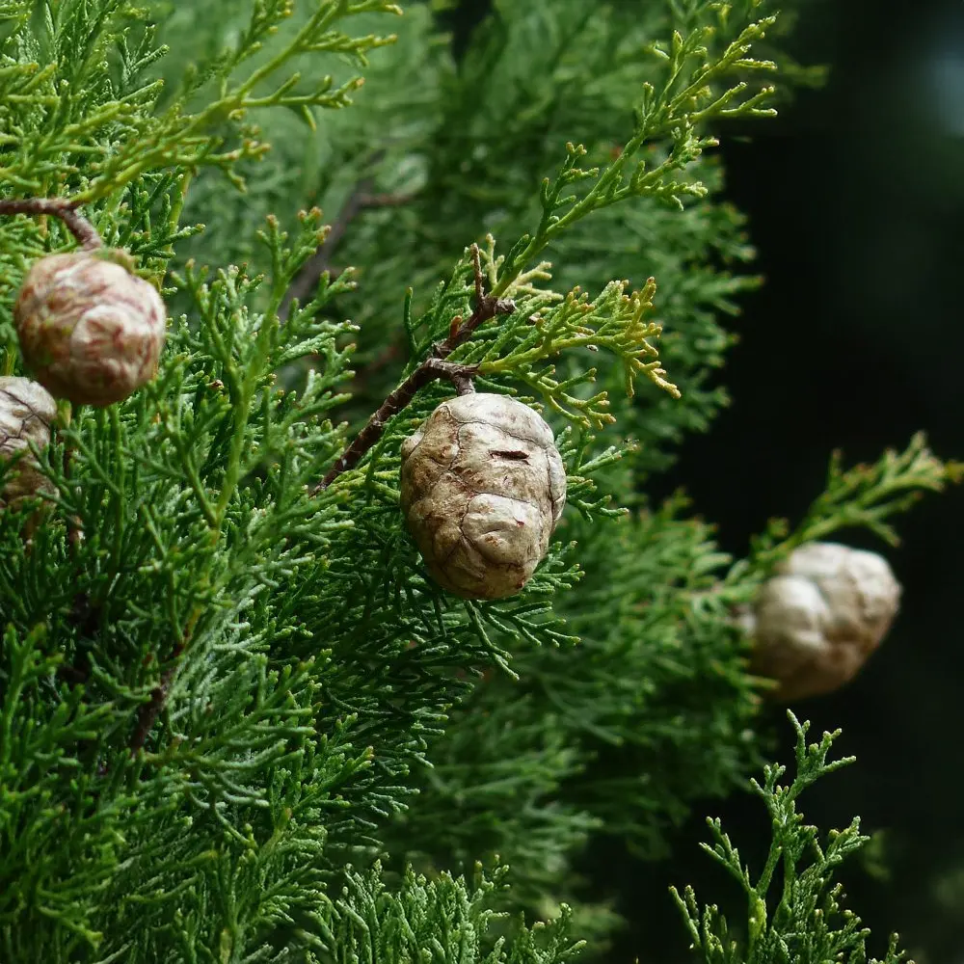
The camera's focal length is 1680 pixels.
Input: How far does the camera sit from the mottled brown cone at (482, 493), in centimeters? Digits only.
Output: 26
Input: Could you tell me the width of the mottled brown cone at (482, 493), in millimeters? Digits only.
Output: 25
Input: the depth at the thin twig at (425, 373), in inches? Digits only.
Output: 11
